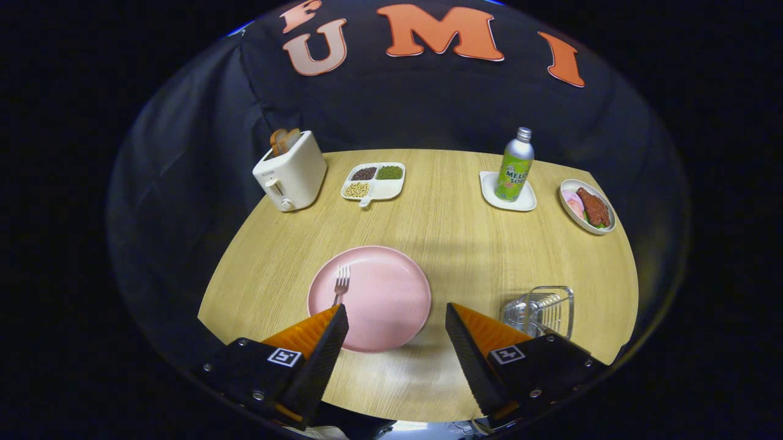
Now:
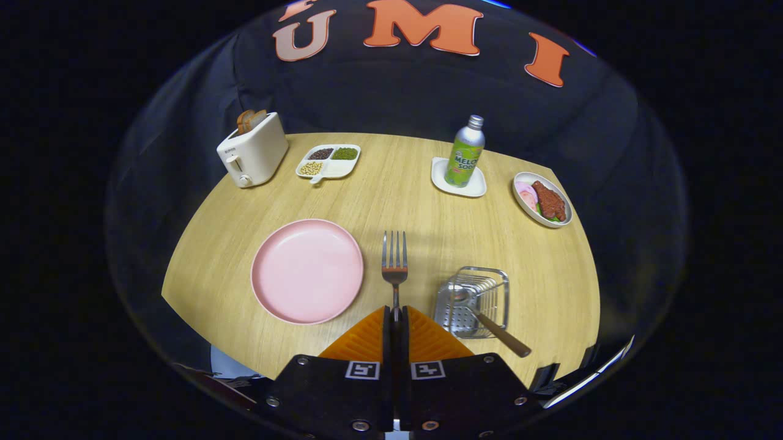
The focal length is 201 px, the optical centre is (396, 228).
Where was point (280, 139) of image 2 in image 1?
[318, 158]
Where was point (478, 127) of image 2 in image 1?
[527, 140]
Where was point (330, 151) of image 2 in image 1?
[374, 171]
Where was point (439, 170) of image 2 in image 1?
[489, 185]
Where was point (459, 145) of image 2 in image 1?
[510, 159]
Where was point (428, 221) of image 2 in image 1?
[486, 239]
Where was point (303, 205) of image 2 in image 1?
[355, 229]
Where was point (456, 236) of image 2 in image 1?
[515, 253]
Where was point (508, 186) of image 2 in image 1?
[555, 195]
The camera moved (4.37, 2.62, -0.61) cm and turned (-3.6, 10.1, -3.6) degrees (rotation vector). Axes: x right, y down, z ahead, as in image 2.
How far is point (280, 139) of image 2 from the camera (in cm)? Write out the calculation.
Same point in image 1: (318, 158)
Lens distortion: too large to triangulate
Depth by eye ≈ 45.1 cm
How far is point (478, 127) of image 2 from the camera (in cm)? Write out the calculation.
Same point in image 1: (527, 140)
Lens distortion: too large to triangulate
Depth by eye ≈ 30.2 cm
